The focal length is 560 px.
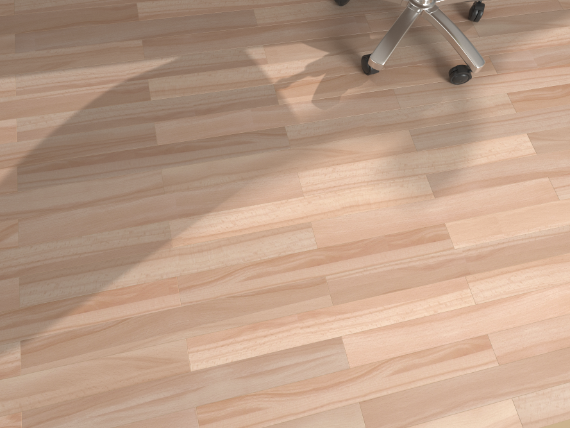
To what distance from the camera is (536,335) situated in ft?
5.49

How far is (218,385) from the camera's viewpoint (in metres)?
1.53

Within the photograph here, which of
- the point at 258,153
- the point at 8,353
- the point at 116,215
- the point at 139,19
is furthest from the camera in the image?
the point at 139,19

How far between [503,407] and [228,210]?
93 cm

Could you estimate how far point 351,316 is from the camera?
1639 millimetres

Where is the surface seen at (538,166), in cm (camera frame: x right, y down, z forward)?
(86, -16, 189)

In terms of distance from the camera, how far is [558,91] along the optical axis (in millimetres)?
2025

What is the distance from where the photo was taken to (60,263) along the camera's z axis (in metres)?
1.61

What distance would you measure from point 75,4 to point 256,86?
722mm

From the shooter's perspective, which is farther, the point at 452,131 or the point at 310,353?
the point at 452,131

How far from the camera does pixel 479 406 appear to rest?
5.20 ft

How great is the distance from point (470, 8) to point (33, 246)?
1.77 metres

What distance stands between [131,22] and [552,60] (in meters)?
1.57

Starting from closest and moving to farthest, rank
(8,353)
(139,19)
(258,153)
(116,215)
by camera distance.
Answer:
1. (8,353)
2. (116,215)
3. (258,153)
4. (139,19)

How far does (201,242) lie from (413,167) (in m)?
0.72

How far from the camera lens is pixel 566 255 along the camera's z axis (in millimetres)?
1780

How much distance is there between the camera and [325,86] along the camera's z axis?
1924 mm

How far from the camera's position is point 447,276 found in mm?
1713

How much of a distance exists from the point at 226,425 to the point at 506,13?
1.79 m

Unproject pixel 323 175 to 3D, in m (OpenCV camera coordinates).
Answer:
(0.12, -0.12, 1.79)

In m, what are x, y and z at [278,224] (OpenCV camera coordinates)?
(-0.02, 0.03, 1.72)

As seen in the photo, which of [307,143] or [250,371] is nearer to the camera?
[250,371]

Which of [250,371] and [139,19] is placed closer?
[250,371]
